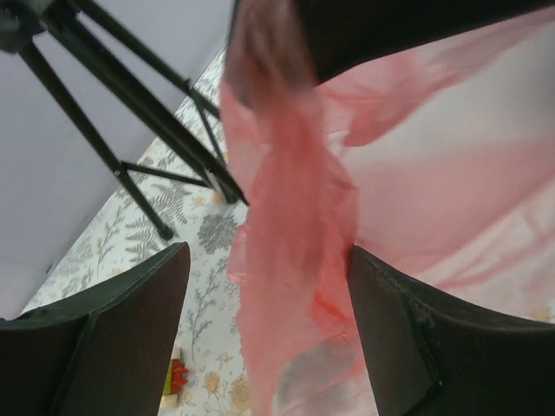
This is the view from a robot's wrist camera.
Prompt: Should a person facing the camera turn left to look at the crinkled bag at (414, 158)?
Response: Yes

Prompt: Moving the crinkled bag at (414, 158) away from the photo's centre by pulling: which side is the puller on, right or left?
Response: Right

